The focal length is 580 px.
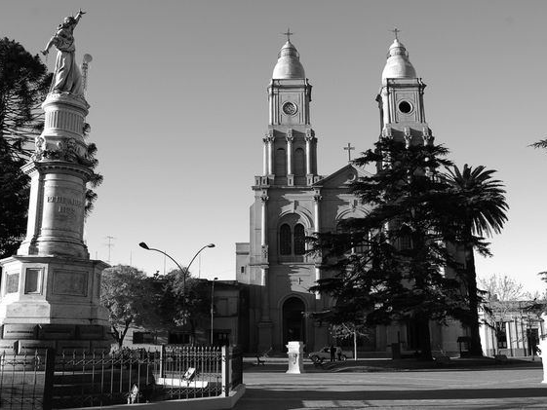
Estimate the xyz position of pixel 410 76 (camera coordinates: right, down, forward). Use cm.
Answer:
(1402, -1311, 5894)

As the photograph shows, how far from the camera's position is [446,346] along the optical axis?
51.3 m

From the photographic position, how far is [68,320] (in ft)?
50.2

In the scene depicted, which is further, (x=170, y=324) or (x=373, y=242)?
(x=170, y=324)

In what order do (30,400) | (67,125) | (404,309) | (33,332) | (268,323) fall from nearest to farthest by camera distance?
(30,400) < (33,332) < (67,125) < (404,309) < (268,323)

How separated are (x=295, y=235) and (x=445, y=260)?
2205 cm

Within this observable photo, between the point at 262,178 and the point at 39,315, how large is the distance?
40745 mm

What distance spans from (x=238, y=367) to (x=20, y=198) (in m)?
16.9

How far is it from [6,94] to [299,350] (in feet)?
66.6

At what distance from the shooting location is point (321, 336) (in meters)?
51.2

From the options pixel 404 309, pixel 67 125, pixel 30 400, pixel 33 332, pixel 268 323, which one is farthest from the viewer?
pixel 268 323

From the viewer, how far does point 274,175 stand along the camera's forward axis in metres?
55.7

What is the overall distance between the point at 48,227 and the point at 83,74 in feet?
18.4

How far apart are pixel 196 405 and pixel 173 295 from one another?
41.1m

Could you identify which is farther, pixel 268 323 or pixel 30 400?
pixel 268 323

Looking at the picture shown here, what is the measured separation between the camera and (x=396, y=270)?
107 ft

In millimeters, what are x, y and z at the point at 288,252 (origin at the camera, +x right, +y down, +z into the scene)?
(1369, 4449, 54018)

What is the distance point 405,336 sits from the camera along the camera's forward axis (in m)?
51.7

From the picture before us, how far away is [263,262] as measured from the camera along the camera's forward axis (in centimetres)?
5264

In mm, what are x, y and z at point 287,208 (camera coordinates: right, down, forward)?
(1290, 367, 54519)

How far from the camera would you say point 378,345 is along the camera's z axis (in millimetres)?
51409

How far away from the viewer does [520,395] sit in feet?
50.2

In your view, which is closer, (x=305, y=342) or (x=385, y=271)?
(x=385, y=271)
